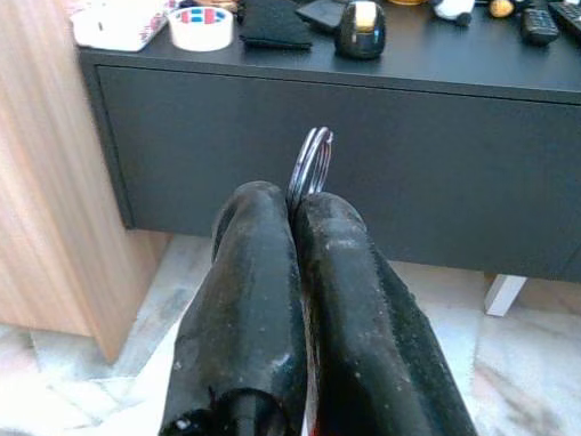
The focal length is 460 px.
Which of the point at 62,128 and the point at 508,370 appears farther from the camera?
the point at 508,370

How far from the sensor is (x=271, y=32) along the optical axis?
0.658 m

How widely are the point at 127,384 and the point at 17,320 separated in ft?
0.769

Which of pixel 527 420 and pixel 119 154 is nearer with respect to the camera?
pixel 119 154

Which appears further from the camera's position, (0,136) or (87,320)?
(87,320)

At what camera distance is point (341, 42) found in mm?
652

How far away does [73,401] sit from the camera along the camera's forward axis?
2.698ft

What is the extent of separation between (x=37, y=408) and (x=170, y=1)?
0.746 meters

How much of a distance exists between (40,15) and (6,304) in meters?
0.509

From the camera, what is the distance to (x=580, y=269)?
0.798 meters

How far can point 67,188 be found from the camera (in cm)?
65.0

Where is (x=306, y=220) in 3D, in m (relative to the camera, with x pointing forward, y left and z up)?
(0.082, -0.003, 0.000)

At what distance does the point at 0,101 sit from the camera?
50.2 centimetres

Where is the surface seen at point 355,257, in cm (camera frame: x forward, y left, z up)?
(6.8, -0.9, -0.6)

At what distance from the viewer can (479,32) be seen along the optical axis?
744 mm

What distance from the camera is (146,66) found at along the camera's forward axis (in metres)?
0.632

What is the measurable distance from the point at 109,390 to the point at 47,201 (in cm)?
42.0
